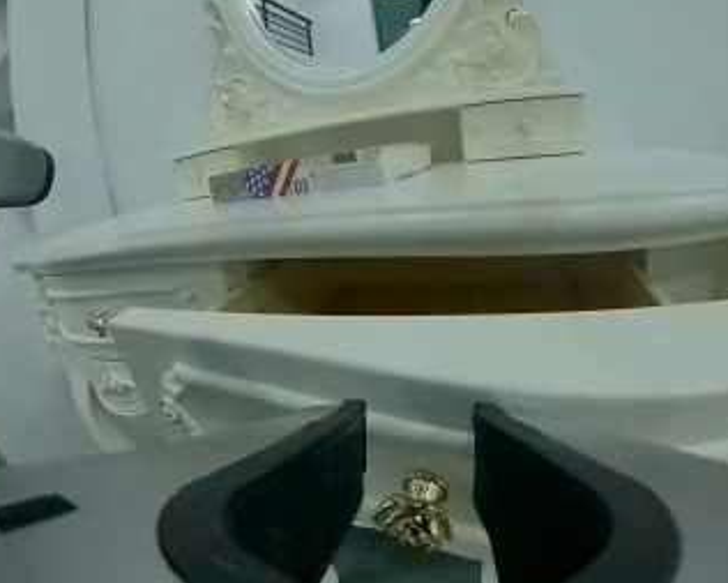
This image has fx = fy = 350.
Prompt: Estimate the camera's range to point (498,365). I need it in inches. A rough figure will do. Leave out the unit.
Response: 4

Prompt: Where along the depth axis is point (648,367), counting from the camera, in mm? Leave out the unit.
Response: 84

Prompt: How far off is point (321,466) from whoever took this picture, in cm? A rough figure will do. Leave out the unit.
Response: 8

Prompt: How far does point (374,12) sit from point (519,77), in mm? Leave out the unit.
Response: 304

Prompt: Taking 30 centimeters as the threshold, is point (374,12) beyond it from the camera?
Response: Yep.

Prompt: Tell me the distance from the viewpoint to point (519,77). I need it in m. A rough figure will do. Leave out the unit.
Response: 0.45

